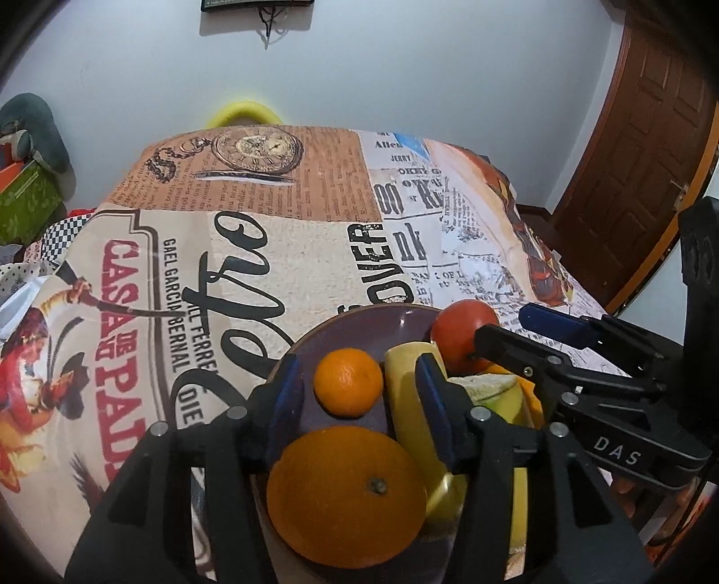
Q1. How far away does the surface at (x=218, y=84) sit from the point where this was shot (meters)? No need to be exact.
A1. 0.72 m.

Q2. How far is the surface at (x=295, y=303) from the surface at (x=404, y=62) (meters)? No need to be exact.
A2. 1.15 m.

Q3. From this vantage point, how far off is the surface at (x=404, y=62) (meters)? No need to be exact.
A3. 0.84 m.

